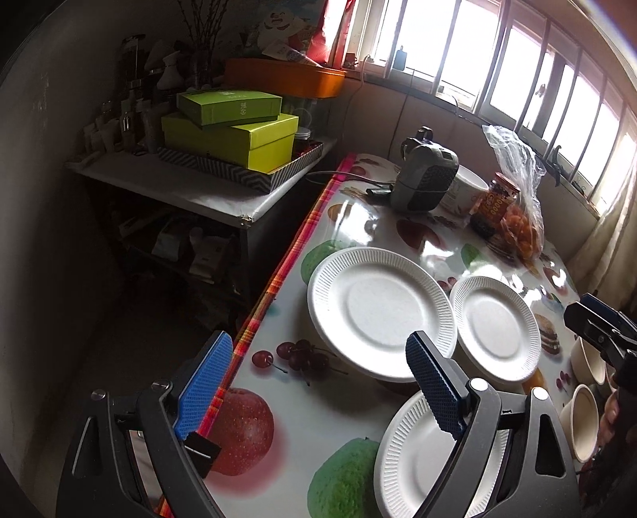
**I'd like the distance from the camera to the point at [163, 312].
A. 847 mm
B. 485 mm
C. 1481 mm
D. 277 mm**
A

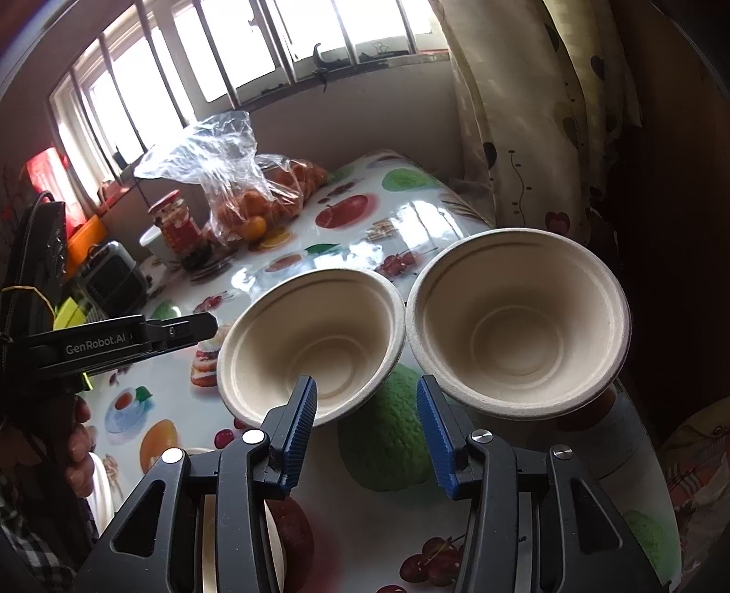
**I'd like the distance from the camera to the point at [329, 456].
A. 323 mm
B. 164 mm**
B

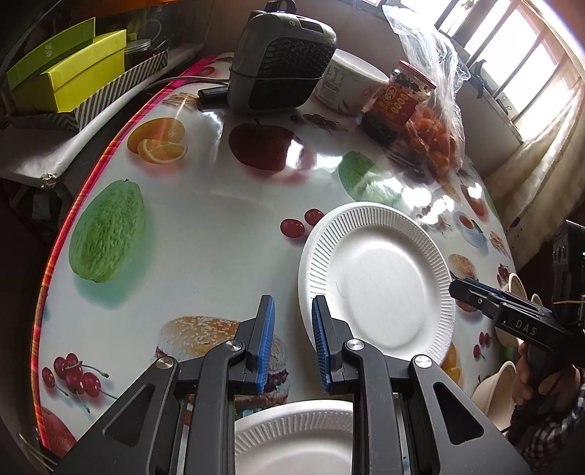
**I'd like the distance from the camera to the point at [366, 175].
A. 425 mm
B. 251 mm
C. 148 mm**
B

